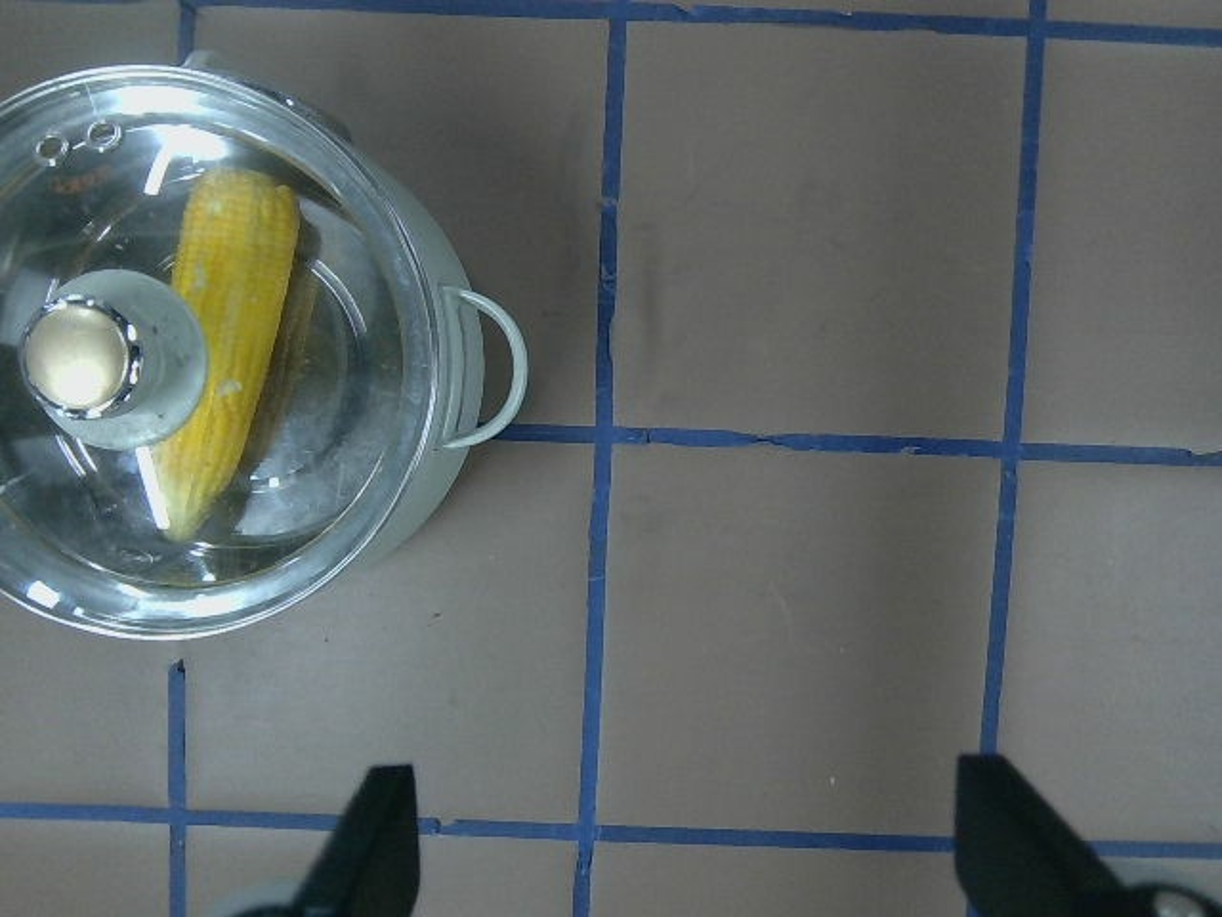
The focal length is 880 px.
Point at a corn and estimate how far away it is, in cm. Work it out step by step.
Pixel: (239, 220)
Opposite edges: (176, 540), (252, 171)
Span in pixels = √((252 - 176)² + (540 - 171)²) = 377 px
Actual span ≈ 17.8 cm
Distance = focal length · actual span / span in pixels = 880 · 17.8 / 377 = 41.5 cm
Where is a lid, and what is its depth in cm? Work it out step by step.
Pixel: (218, 319)
Opposite edges: (219, 77), (219, 629)
Span in pixels = 629 - 77 = 552 px
Actual span ≈ 24.0 cm
Distance = focal length · actual span / span in pixels = 880 · 24.0 / 552 = 38.3 cm
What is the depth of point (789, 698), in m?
0.522
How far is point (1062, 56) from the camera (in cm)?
49.7
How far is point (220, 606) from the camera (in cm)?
39.4
